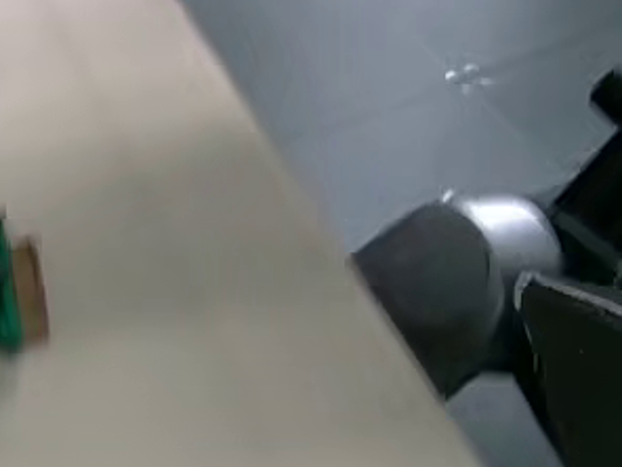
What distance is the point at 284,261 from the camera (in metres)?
0.27

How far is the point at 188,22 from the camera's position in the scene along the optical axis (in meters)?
0.35

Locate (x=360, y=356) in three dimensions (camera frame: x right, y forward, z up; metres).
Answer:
(0.014, 0.255, -0.037)

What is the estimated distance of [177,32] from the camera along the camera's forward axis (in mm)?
345

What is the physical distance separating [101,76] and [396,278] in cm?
18.2

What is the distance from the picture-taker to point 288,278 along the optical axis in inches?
10.63

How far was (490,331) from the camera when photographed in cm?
39.6

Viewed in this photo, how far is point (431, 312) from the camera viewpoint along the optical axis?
40.8 cm

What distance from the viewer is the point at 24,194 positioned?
28.1 cm

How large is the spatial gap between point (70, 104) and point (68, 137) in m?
0.02

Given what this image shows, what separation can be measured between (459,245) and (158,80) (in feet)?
0.56

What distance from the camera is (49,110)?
0.31 metres

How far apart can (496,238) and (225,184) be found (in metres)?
0.17

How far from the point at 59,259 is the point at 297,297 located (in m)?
0.08

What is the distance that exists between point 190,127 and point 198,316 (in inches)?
3.36

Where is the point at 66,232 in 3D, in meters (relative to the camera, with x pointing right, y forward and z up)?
(-0.083, 0.272, 0.001)

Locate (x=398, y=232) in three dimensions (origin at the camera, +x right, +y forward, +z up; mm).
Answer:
(43, 438, 1)

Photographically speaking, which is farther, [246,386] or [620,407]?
[246,386]

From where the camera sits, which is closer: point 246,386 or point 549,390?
point 549,390

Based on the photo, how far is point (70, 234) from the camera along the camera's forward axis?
0.891 feet
